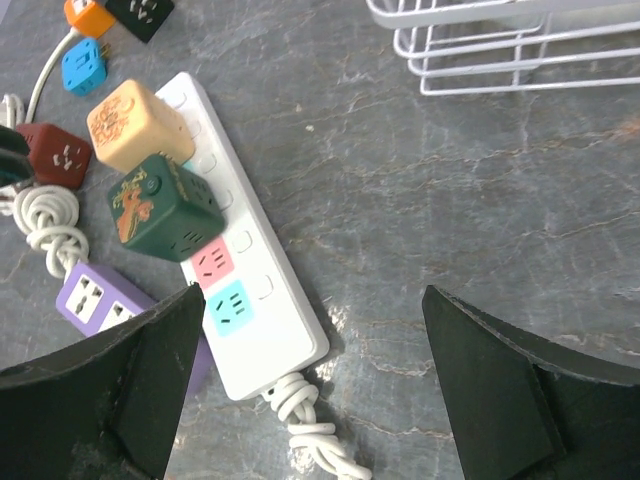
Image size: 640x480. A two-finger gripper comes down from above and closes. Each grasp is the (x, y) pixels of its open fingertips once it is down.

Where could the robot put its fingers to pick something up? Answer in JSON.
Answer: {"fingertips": [[69, 98], [110, 39]]}

